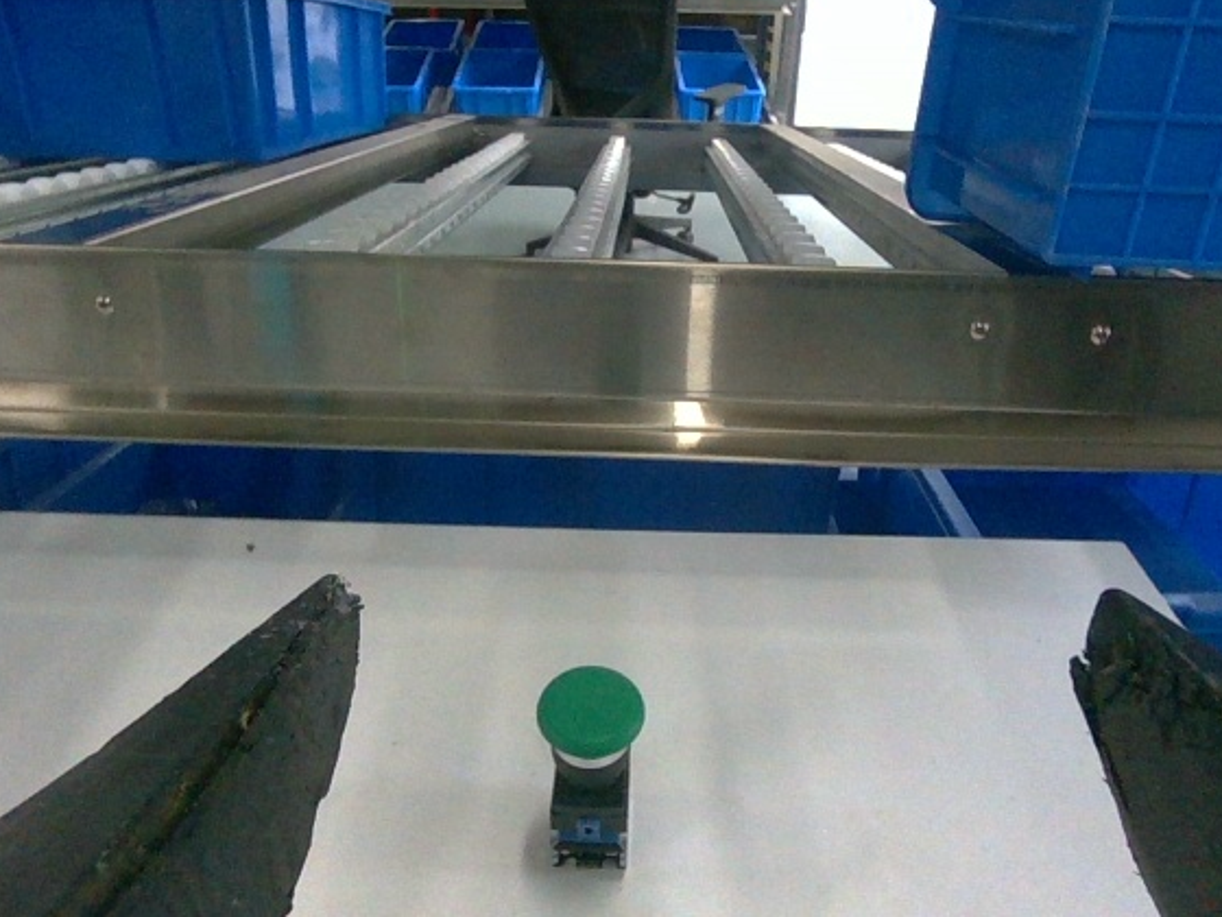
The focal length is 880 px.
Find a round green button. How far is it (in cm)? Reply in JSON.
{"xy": [590, 710], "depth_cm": 30.9}
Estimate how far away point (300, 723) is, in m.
0.086
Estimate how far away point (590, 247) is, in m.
0.558
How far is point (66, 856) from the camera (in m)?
0.061
